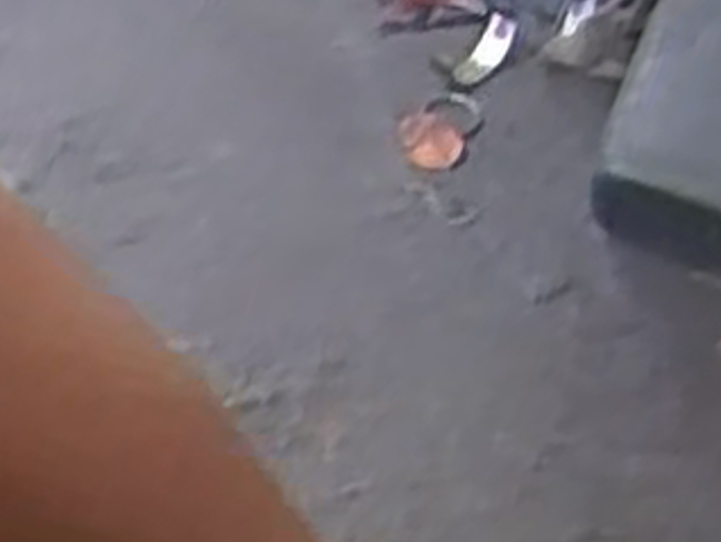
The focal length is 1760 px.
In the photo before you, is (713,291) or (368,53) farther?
(368,53)

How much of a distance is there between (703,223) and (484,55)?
22.8cm

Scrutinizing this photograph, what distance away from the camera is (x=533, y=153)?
1.20 m

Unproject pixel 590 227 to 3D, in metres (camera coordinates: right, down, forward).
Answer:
(0.149, -0.028, 1.164)

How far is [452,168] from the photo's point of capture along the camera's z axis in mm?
1214

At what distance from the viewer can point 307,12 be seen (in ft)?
4.26

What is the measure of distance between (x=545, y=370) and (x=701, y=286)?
4.87 inches

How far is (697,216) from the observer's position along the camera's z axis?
3.645 ft

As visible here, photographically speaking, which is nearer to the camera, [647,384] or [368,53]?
[647,384]

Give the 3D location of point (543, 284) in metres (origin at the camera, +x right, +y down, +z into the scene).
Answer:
(0.117, 0.009, 1.145)

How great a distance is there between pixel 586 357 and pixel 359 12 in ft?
1.09

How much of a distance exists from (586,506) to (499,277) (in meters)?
0.18

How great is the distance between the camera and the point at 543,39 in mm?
1258

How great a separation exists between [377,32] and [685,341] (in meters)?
0.33

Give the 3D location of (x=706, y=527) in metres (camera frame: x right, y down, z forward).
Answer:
(0.201, 0.149, 1.050)

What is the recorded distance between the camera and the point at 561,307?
1.14 metres

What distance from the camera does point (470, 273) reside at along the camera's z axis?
1.16 metres

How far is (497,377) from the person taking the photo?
3.641 ft

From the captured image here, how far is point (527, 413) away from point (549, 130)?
21.3 centimetres

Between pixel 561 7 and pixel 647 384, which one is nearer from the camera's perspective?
pixel 647 384

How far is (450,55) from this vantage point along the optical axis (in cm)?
124.0
